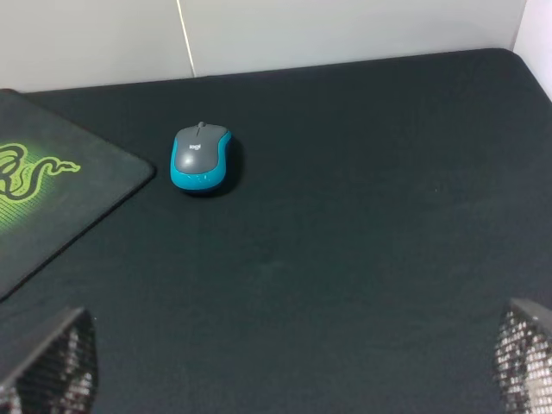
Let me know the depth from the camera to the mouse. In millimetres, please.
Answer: 501
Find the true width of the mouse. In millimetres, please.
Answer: 55
